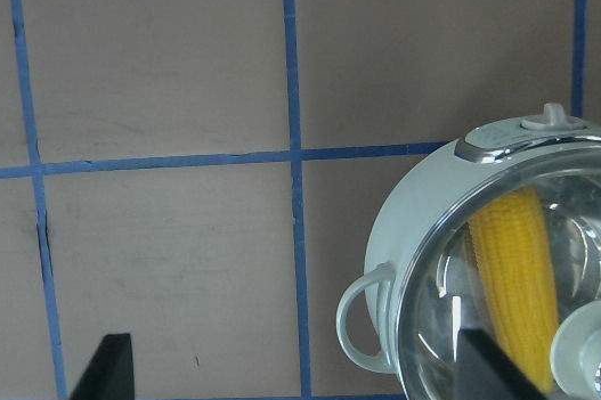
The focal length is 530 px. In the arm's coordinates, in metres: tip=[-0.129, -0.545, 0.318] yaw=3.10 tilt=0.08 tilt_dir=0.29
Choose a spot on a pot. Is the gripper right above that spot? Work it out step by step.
Pot: at (394, 256)
Going straight down, the gripper lands at: (290, 171)
Error right in the picture ≈ 0.073 m
Error up in the picture ≈ -0.044 m
Picture right, in the arm's axes = (cos(yaw), sin(yaw)) = (cos(3.10), sin(3.10)) = (-0.999, 0.042)
Picture up, in the arm's axes = (-sin(yaw), cos(yaw)) = (-0.042, -0.999)
Move = error right × picture right + error up × picture up = 0.073 × (-0.999, 0.042) + (-0.044) × (-0.042, -0.999) = (-0.071, 0.047) m
Target = tip + move = (-0.129, -0.545) + (-0.071, 0.047) = (-0.200, -0.498) m
Length of the move = √((-0.071)² + 0.047²) = 0.085 m
Lined up (within 0.02 m)? 0.085 ≥ 0.02, so no
